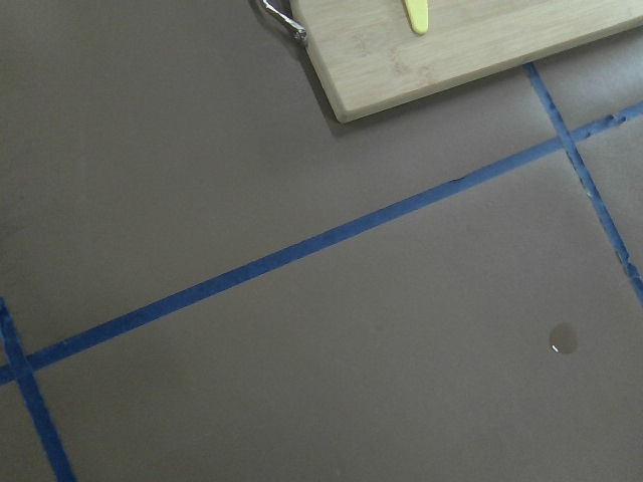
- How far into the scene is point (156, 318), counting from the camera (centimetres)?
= 28.5
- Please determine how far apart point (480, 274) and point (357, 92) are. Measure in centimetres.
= 15.4
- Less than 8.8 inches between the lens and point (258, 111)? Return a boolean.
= False
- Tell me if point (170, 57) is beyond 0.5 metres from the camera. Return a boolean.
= False
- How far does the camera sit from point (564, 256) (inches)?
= 13.7
